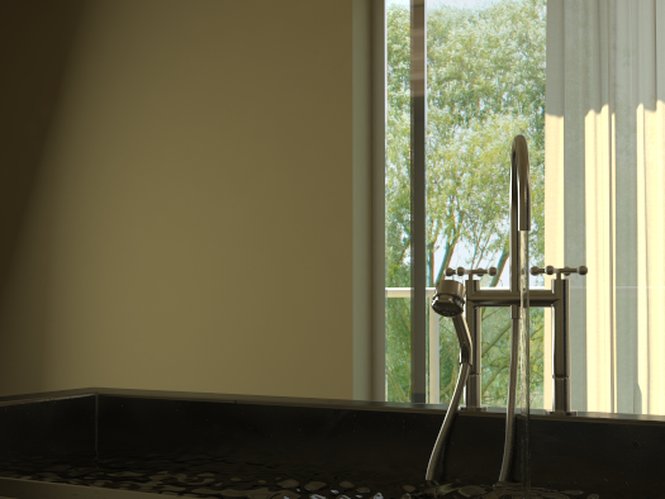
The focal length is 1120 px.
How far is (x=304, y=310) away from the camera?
15.5 feet

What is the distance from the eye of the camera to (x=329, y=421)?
6.74ft

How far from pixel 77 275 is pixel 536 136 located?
90.7 inches

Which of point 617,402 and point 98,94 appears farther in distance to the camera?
point 98,94

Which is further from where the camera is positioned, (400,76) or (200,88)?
(200,88)

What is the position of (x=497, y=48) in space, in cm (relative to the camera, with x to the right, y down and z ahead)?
(66, -80, 449)

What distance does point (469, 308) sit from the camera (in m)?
1.95

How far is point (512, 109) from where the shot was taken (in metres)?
4.44

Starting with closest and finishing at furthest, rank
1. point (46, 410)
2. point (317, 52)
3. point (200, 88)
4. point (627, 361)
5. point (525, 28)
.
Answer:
point (46, 410), point (627, 361), point (525, 28), point (317, 52), point (200, 88)

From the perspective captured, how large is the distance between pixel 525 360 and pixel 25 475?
891 mm

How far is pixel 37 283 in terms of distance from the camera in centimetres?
550

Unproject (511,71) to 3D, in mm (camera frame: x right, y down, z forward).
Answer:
(712, -708, 4454)

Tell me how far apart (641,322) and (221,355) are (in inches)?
73.6

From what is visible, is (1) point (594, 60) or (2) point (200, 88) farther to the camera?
(2) point (200, 88)

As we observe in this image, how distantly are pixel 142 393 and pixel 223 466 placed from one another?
33 centimetres

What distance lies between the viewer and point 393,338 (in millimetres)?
4681

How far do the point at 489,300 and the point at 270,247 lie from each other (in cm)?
293

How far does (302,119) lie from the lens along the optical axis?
4.75 metres

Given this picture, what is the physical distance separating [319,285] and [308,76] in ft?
2.89

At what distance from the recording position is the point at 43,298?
548 centimetres

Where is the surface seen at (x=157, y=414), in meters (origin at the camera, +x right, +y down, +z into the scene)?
(-0.35, 0.33, 2.26)

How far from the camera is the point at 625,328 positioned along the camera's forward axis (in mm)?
3972

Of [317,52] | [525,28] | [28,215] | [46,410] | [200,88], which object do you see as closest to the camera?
[46,410]
